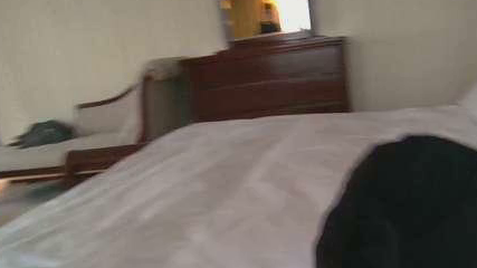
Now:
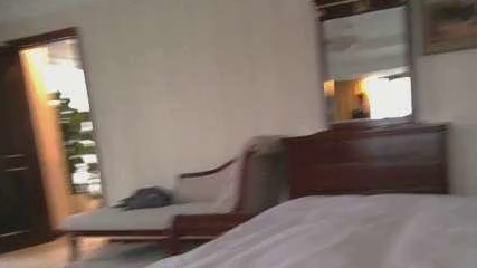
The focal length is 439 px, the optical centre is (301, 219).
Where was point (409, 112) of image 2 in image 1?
[308, 25]
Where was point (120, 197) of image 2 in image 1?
[13, 134]
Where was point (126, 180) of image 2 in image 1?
[18, 115]
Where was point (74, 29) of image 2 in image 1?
out of view
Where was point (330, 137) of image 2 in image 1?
[229, 57]
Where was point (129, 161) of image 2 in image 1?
[16, 93]
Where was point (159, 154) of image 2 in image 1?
[50, 84]
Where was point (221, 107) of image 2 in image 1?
[112, 28]
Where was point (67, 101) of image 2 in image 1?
out of view
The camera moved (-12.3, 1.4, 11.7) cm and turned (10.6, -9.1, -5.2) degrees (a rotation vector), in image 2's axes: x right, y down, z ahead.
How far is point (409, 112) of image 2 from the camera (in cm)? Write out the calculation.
In image 1: (308, 25)
Lens distortion: small
Without the rotation = (308, 25) rotated by (-10.6, 9.1, 5.2) degrees = (389, 118)
Parallax in x = 389 - 409 = -20 px
Pixels from centre = 389 - 301 = 88 px
Depth = (focal length × move right - pixels from centre × move ahead) / parallax = (439 × (-12.3) - 88 × 11.7) / (-20) = (-5399.7 - 1029.6) / (-20) = -6429.3 / (-20) = 321.5 cm
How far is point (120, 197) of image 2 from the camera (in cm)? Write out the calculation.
In image 1: (13, 134)
Lens distortion: small
Without the rotation = (13, 134) rotated by (-10.6, 9.1, 5.2) degrees = (113, 200)
Parallax in x = 113 - 120 = -7 px, too small to triangulate
Depth ≈ 429.7 cm
